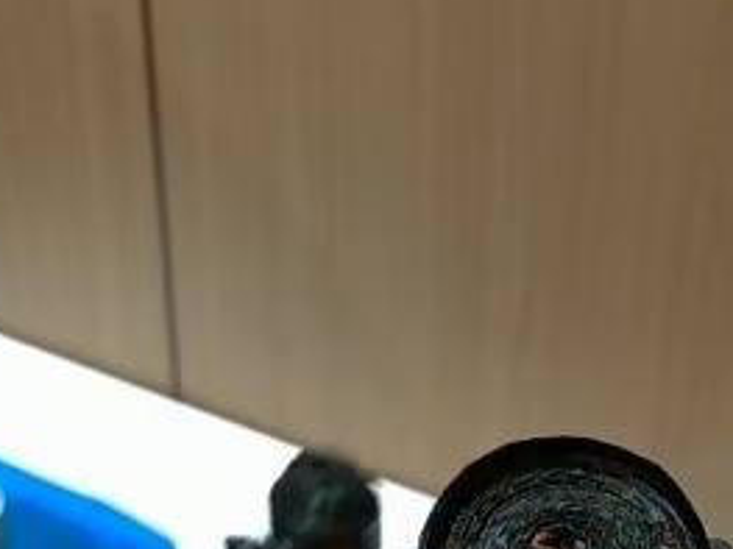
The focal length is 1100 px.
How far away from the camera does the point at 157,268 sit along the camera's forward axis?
2.226 ft

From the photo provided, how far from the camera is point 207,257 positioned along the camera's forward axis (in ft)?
2.139

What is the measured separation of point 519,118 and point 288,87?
132mm

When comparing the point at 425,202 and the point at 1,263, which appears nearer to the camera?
the point at 425,202

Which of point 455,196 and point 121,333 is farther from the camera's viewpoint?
point 121,333

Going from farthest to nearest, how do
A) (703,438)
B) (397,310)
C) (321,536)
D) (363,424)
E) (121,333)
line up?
(121,333)
(363,424)
(397,310)
(703,438)
(321,536)

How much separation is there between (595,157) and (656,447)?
15.0cm

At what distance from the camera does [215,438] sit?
0.677m

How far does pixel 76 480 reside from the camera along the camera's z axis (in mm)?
645

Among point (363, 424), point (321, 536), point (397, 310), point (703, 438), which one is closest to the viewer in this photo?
point (321, 536)

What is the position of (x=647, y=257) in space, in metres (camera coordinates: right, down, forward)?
(0.129, -0.008, 0.493)

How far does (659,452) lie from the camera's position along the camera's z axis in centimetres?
53.0

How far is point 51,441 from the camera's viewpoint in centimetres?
67.8

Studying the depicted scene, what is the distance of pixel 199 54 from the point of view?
0.600 metres

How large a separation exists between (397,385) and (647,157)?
0.205 m

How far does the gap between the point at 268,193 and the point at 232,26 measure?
0.297 ft

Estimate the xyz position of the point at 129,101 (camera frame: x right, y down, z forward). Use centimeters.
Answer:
(-13.1, -9.8, 64.0)

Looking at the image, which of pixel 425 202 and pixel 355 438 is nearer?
pixel 425 202

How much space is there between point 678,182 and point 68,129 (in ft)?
1.230

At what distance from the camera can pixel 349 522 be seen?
1.209 feet

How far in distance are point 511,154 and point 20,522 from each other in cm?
27.6

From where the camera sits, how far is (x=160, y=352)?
2.314ft

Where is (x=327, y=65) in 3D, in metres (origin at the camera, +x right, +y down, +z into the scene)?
(-0.018, -0.105, 0.555)
